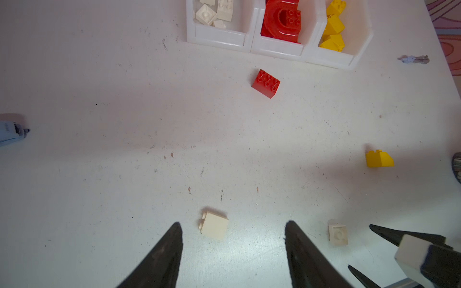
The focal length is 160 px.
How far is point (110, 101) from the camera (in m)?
0.27
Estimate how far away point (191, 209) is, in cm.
26.9
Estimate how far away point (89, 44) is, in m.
0.28
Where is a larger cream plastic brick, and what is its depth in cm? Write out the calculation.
Position in the image: (214, 225)
Edges: (200, 220), (226, 229)
Span in pixels = √((226 - 200)² + (229 - 220)²) = 28 px
Physical span ≈ 4.5 cm
Depth = focal length · physical span / span in pixels = 160 · 4.5 / 28 = 25.7 cm
